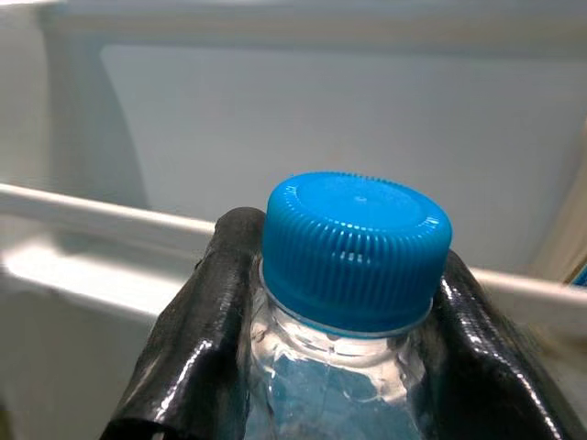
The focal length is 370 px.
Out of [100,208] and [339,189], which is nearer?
[339,189]

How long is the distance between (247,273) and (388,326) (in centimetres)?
2.7

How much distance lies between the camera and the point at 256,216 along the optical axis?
0.084 metres

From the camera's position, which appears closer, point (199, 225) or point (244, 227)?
point (244, 227)

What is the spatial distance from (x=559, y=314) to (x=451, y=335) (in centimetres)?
4.5

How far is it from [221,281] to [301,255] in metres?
0.015

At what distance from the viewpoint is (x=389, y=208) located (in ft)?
0.212

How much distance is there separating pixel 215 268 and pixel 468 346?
45mm

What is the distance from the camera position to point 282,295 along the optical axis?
0.065 m

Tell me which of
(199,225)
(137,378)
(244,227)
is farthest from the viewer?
(199,225)

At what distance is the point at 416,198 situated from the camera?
2.82 inches

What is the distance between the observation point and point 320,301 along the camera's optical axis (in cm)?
6.1

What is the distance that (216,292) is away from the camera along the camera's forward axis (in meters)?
0.062

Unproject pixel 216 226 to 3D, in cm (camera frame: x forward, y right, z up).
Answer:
(8.3, -1.7, -0.2)

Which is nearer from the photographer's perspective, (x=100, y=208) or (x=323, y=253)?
(x=323, y=253)

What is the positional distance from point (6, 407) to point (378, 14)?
0.287 meters

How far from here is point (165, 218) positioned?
0.424 feet

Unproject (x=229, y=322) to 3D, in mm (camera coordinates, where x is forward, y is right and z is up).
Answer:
(59, -10, -17)

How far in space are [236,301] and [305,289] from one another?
1.2 centimetres

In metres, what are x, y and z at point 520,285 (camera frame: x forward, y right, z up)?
(0.086, 0.053, -0.016)

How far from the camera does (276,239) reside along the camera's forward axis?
63 millimetres

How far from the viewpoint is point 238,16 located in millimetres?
161

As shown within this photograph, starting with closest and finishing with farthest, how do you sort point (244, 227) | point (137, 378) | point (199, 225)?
point (137, 378)
point (244, 227)
point (199, 225)
